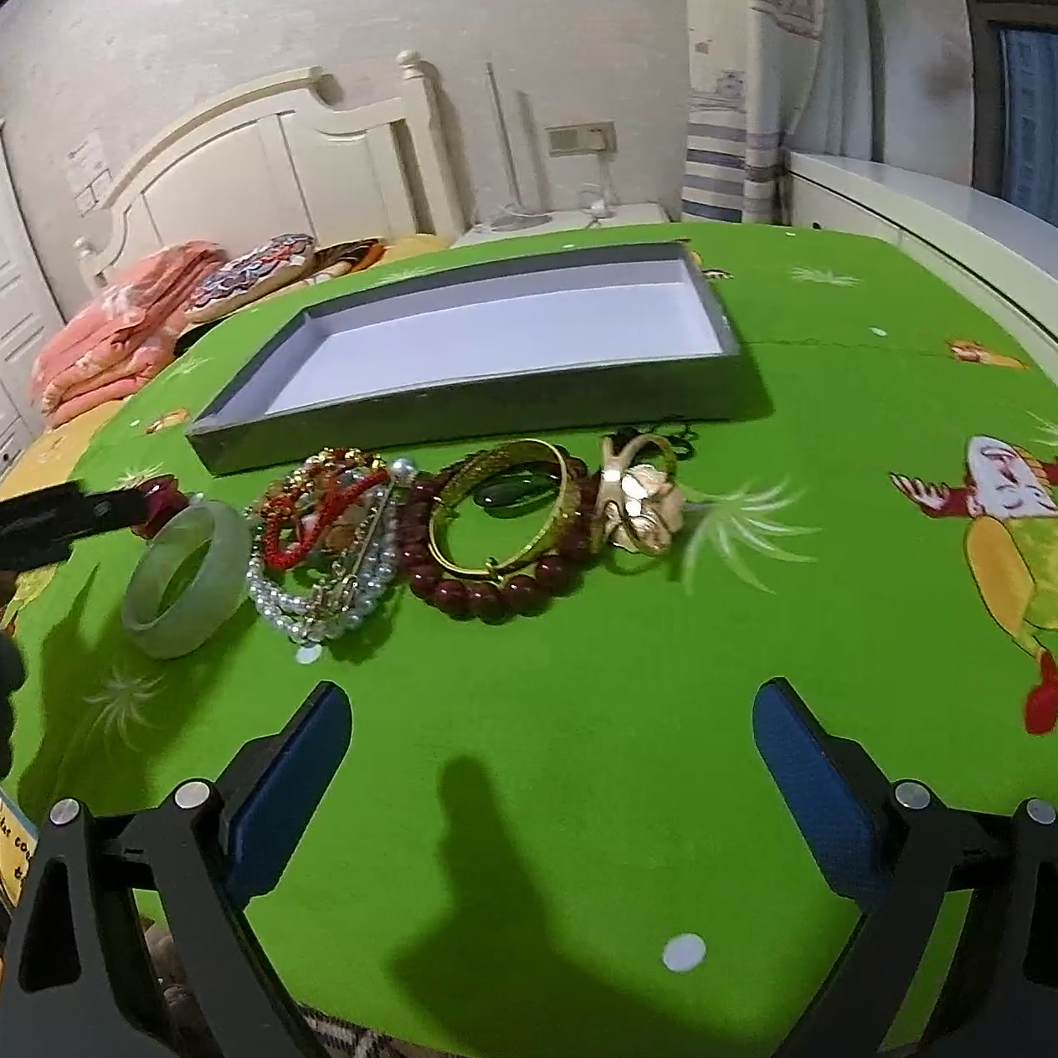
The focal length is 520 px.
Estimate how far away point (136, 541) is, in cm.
23.8
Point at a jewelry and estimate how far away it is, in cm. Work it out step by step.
Position in the image: (638, 514)
Endpoints: (599, 492), (681, 496)
Size in pixels = √((681 - 599)² + (496 - 492)²) = 82 px
Physical size ≈ 2.7 cm
Depth = focal length · physical size / size in pixels = 520 · 2.7 / 82 = 17.1 cm
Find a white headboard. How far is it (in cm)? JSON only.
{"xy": [265, 162], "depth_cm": 100.6}
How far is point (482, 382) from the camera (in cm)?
20.7
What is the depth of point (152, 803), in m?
0.130
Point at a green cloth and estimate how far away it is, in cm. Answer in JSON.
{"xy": [554, 793], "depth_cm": 12.5}
